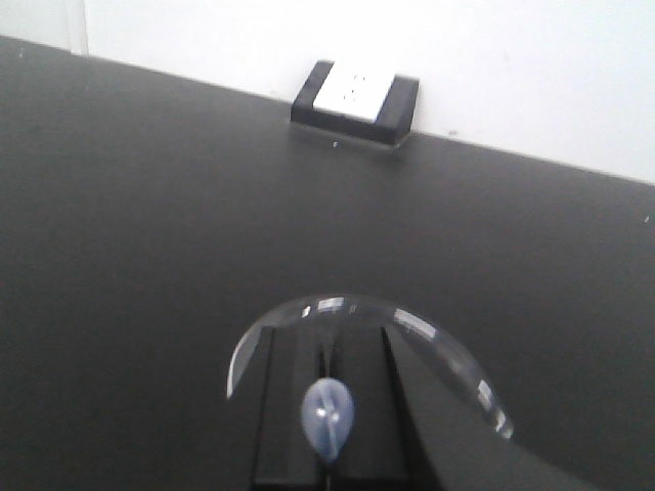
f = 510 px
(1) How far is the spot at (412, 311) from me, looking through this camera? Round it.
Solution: 35 centimetres or so.
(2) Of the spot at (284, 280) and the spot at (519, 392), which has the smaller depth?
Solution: It's the spot at (519, 392).
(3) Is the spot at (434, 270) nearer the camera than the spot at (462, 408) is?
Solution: No.
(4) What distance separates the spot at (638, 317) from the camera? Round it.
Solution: Approximately 37 centimetres.
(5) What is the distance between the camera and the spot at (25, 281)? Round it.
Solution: Roughly 33 centimetres.
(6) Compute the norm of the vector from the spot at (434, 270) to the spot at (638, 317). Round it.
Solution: Just about 15 centimetres.
